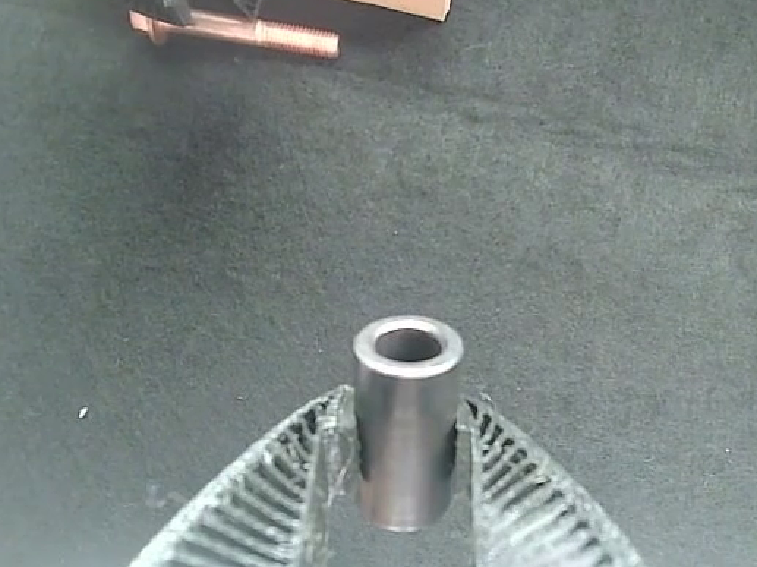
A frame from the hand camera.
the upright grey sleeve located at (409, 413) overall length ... 4 cm
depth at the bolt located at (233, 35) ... 26 cm
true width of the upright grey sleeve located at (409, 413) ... 2 cm
